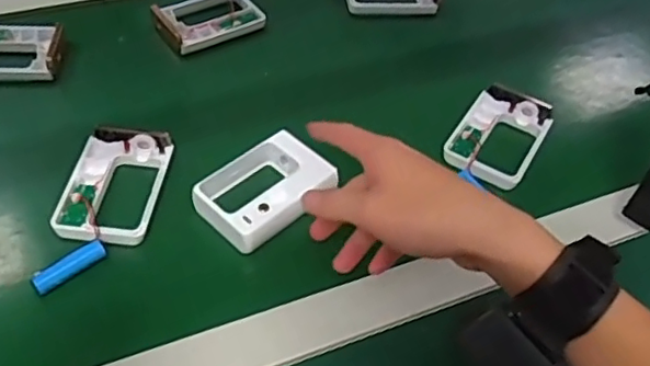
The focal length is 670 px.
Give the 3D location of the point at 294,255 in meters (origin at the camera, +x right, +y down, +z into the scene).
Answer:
(-0.023, 0.055, 0.508)

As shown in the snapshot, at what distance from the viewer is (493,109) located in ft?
1.993

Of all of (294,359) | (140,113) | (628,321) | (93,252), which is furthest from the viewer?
(140,113)

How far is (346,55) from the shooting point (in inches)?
25.83

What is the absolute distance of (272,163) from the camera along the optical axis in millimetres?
544

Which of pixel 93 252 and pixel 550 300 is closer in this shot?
pixel 550 300

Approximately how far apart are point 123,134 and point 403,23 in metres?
0.325

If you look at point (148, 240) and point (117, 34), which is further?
point (117, 34)

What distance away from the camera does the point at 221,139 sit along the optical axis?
569 millimetres

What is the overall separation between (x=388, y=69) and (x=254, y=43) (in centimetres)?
13.8

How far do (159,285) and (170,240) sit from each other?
0.109ft

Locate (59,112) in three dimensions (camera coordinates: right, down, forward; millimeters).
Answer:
(-233, -62, 587)

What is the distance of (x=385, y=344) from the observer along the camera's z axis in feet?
1.458

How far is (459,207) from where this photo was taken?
375mm

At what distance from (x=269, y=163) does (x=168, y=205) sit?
9.1cm

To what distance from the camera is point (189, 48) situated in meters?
0.643

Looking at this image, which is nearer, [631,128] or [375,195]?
[375,195]

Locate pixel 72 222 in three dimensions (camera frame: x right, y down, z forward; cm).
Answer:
(-18.1, 2.8, 48.2)

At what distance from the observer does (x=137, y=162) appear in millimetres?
537

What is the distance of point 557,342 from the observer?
0.361 metres

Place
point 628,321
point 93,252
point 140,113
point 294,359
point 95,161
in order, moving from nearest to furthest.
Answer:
1. point 628,321
2. point 294,359
3. point 93,252
4. point 95,161
5. point 140,113

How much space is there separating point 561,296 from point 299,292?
21.3cm

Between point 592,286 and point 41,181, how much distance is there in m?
0.422
